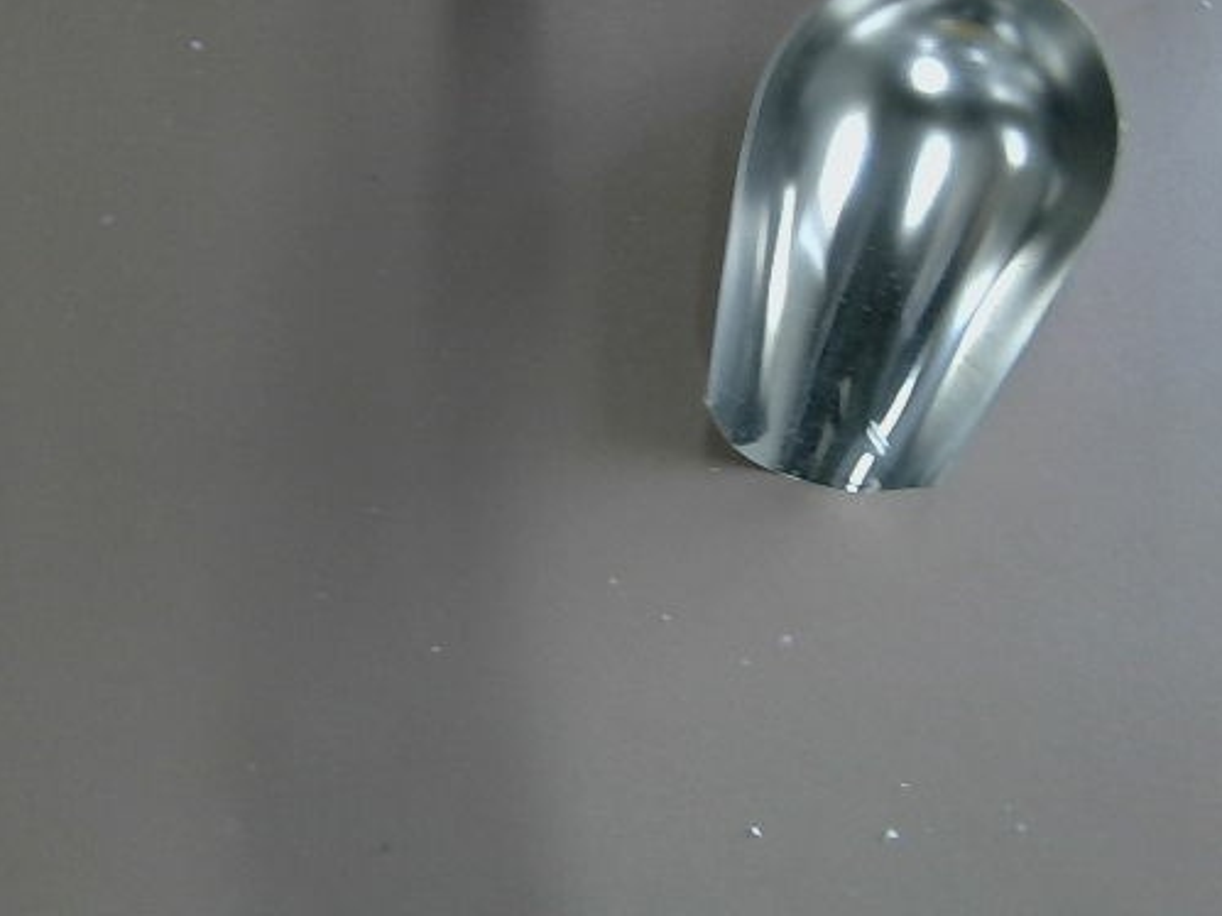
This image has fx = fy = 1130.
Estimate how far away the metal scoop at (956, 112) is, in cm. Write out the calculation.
Actual size ≈ 9.3 cm
Edge pixels: (768, 70), (1114, 147)
Apparent size = √((1114 − 768)² + (147 − 70)²) = 354 px
Distance = focal length × actual size ÷ apparent size = 1130 × 9.3 ÷ 354 = 29.7 cm
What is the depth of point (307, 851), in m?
0.32
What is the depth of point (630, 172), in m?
0.34
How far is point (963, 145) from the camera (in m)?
0.31
